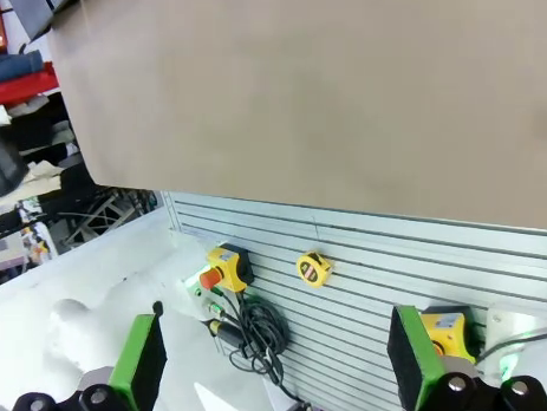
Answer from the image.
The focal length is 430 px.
[INFO] distance from camera to point (45, 288) (centimetres): 169.3
[INFO] point (294, 380) to point (11, 298) straight line (centimetres): 135.2
[INFO] camera-to-point (294, 380) distance (centimetres): 98.3
[INFO] point (11, 298) depth (centimetres): 160.7
[INFO] closer to viewer point (64, 13) vs point (458, 99): point (458, 99)
[INFO] point (499, 308) to point (45, 288) dist (centimetres): 178.6
[INFO] measured depth of point (499, 308) (centimetres): 49.0
